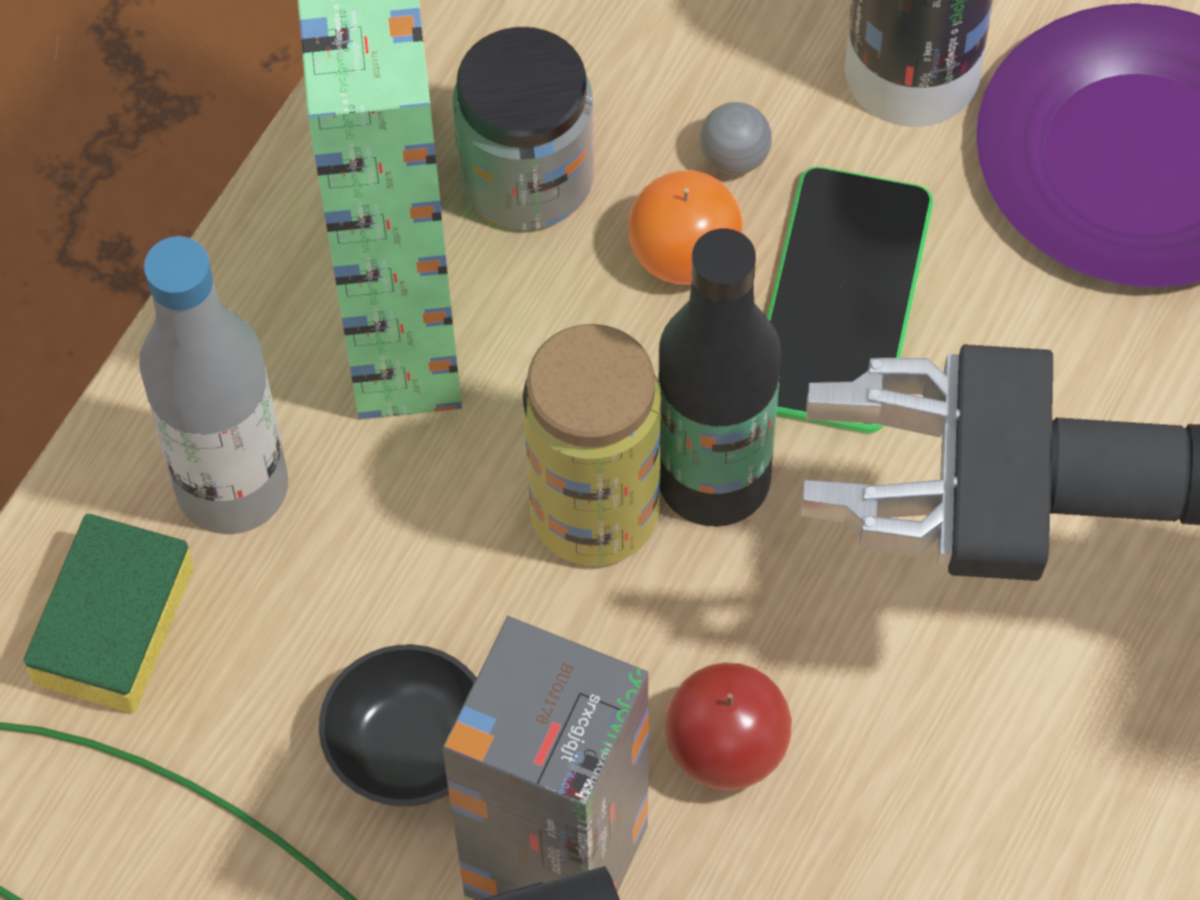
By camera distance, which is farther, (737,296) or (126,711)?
(126,711)

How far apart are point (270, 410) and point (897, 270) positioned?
358 mm

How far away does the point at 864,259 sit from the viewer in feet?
5.92

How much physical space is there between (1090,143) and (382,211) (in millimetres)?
456

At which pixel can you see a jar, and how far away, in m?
(524, 128), 1.738 m

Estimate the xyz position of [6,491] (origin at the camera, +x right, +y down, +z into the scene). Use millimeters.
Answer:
(-456, 32, 2563)

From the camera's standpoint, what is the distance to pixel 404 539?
1742mm

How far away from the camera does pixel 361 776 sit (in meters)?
1.67

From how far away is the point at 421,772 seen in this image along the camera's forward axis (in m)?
1.68

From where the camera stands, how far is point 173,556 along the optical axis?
5.593 ft

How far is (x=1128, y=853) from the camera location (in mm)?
1660

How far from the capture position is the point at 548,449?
1623 millimetres

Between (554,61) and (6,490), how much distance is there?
945mm

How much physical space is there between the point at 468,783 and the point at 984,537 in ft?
0.87

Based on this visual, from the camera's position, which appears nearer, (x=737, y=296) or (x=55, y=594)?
(x=737, y=296)

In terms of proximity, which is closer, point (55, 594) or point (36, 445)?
point (55, 594)

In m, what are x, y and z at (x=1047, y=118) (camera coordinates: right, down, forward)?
(0.248, -0.183, 1.847)

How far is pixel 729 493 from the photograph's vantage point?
67.27 inches
